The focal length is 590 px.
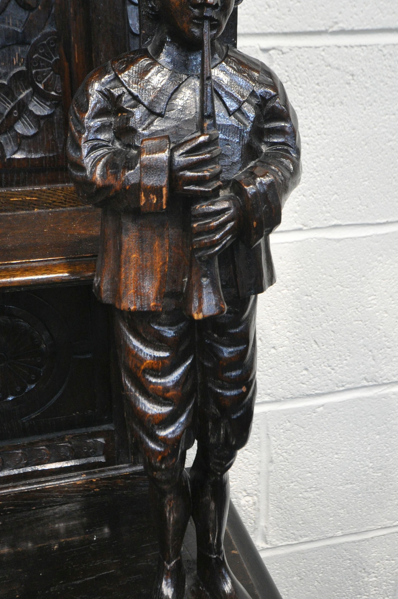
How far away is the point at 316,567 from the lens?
3.33 feet

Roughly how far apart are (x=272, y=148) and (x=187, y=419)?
0.25 m

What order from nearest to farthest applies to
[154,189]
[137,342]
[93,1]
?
[154,189] < [137,342] < [93,1]

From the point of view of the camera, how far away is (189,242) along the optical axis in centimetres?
47

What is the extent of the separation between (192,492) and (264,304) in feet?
1.05

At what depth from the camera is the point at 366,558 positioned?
103 centimetres

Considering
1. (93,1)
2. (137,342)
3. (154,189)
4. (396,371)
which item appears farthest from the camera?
(396,371)

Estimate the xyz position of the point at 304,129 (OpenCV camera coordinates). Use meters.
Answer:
(0.14, -0.22, 0.77)

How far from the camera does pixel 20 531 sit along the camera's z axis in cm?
76

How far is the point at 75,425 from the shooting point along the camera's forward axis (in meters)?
0.84

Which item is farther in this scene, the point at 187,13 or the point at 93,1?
the point at 93,1

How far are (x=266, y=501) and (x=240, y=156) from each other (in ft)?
2.08

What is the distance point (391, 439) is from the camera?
3.20 feet

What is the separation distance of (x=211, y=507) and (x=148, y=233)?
285 millimetres

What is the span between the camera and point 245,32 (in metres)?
0.71

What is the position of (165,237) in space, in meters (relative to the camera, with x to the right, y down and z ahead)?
(-0.03, -0.05, 0.46)

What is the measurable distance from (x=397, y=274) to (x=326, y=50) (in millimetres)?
336

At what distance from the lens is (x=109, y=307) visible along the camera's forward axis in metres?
0.80

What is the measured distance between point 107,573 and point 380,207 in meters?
0.58

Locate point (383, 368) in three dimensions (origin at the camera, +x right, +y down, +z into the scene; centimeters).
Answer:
(28, 10, 93)

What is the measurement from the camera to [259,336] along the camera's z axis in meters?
0.86

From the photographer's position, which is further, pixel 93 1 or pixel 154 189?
pixel 93 1

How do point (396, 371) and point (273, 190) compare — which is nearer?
point (273, 190)
